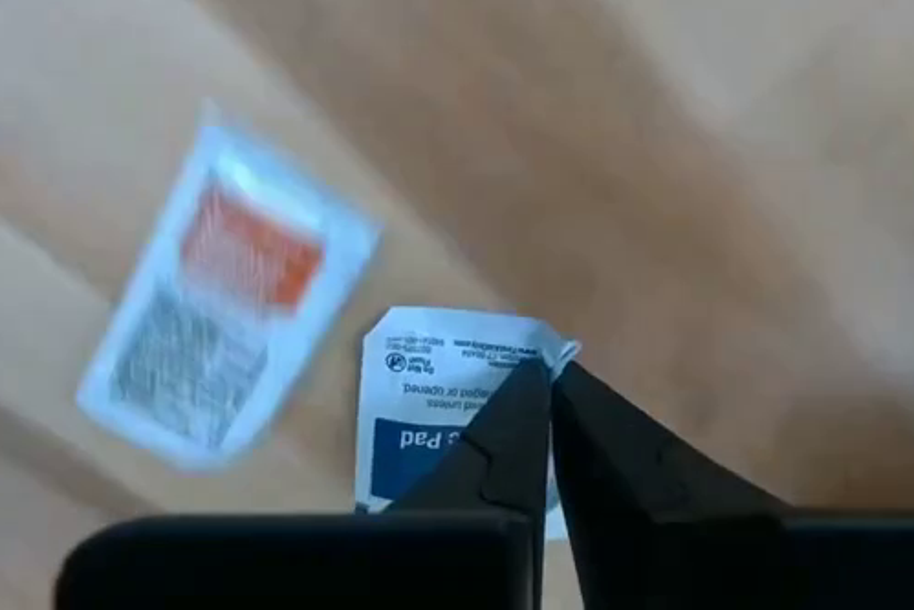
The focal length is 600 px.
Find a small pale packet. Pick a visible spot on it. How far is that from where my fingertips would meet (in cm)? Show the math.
Where the fingertips would meet: pixel (554, 381), depth: about 10.9 cm
Small pale packet: pixel (257, 253), depth: about 10.8 cm
Ahead = object depth - fingertip depth = 10.8 - 10.9 = -0.1 cm
Right of the fingertips: about -5.4 cm
Down from the fingertips: about -2.3 cm
Straight-line distance = sqrt(ahead^2 + right^2 + down^2) = sqrt((-0.1)^2 + (-5.4)^2 + (-2.3)^2) = 5.9 cm
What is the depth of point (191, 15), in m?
0.092
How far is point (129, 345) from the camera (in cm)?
11.6
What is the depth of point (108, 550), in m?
0.035
